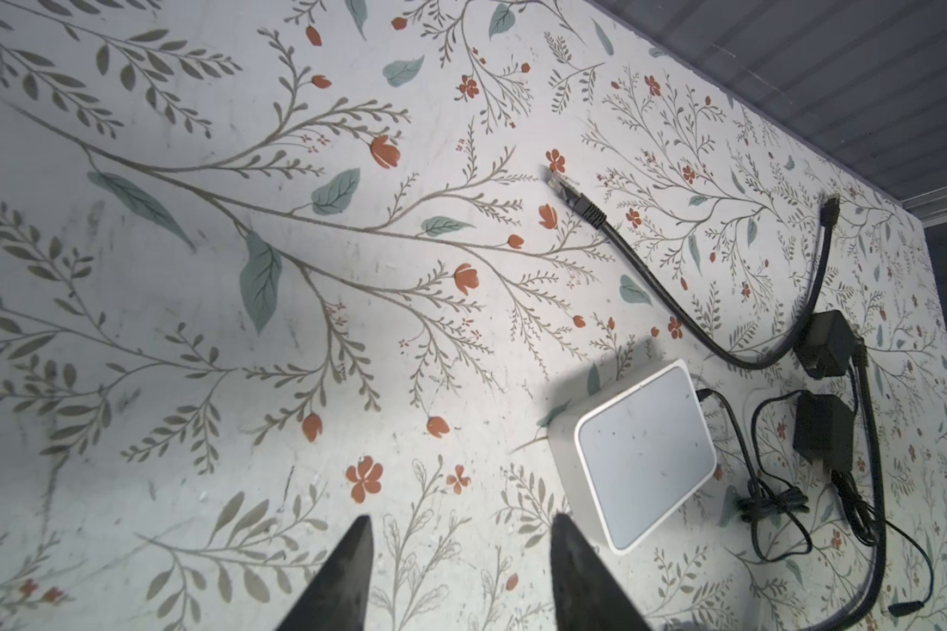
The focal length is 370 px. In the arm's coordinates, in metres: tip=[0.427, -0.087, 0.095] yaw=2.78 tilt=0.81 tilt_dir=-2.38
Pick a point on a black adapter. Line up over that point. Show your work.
Black adapter: at (822, 414)
Going straight down, the gripper lands at: (383, 491)
Error right in the picture ≈ 0.363 m
Error up in the picture ≈ 0.033 m
Picture right, in the arm's axes = (cos(yaw), sin(yaw)) = (cos(2.78), sin(2.78)) = (-0.935, 0.354)
Picture up, in the arm's axes = (-sin(yaw), cos(yaw)) = (-0.354, -0.935)
Move = error right × picture right + error up × picture up = 0.363 × (-0.935, 0.354) + 0.033 × (-0.354, -0.935) = (-0.351, 0.098) m
Goal = tip + move = (0.427, -0.087) + (-0.351, 0.098) = (0.076, 0.011) m
Length of the move = √((-0.351)² + 0.098²) = 0.364 m
Lined up before moving (within 0.02 m)? 0.364 ≥ 0.02, so no
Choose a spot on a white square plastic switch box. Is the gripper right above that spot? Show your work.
White square plastic switch box: at (633, 450)
Going straight down, the gripper lands at: (383, 491)
Error right in the picture ≈ 0.134 m
Error up in the picture ≈ 0.013 m
Picture right, in the arm's axes = (cos(yaw), sin(yaw)) = (cos(2.78), sin(2.78)) = (-0.935, 0.354)
Picture up, in the arm's axes = (-sin(yaw), cos(yaw)) = (-0.354, -0.935)
Move = error right × picture right + error up × picture up = 0.134 × (-0.935, 0.354) + 0.013 × (-0.354, -0.935) = (-0.130, 0.035) m
Goal = tip + move = (0.427, -0.087) + (-0.130, 0.035) = (0.297, -0.052) m
Length of the move = √((-0.130)² + 0.035²) = 0.135 m
Lined up (within 0.02 m)? 0.135 ≥ 0.02, so no
